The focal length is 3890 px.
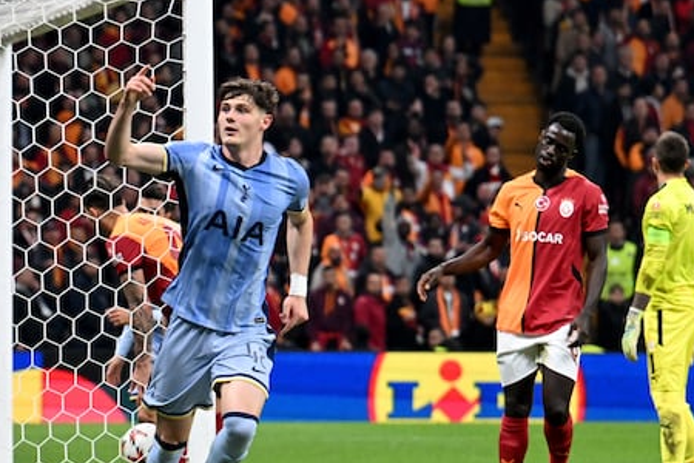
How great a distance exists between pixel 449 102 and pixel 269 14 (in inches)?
99.5

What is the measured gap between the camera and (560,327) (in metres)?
20.0

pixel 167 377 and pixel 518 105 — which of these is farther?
pixel 518 105

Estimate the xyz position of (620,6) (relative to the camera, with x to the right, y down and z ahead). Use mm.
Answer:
(3482, -2856, 49529)

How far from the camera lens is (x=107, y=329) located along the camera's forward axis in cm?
3808

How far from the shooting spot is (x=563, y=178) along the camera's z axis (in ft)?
67.0

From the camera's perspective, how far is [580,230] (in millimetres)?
20166

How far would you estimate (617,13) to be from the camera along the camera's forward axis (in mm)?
49184

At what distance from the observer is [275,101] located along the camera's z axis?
52.0ft

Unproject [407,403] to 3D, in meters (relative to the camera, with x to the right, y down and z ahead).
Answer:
(0.61, 1.71, 38.73)

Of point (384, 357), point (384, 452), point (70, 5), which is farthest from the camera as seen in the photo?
point (384, 357)

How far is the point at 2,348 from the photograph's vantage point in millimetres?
21602

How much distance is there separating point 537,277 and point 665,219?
2.44 meters

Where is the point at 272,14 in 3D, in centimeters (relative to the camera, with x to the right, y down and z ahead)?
(-88, -255, 4563)

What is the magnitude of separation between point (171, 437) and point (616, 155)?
31.1 m

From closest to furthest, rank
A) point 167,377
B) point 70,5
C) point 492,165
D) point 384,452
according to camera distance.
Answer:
1. point 167,377
2. point 70,5
3. point 384,452
4. point 492,165

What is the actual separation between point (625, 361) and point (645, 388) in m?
0.33

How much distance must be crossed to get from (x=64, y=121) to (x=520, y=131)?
2004 cm

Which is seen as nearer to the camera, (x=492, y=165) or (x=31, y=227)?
(x=31, y=227)

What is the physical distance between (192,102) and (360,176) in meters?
25.4

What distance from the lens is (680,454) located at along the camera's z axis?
2248cm

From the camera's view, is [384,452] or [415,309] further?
[415,309]

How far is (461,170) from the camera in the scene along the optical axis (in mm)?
45330
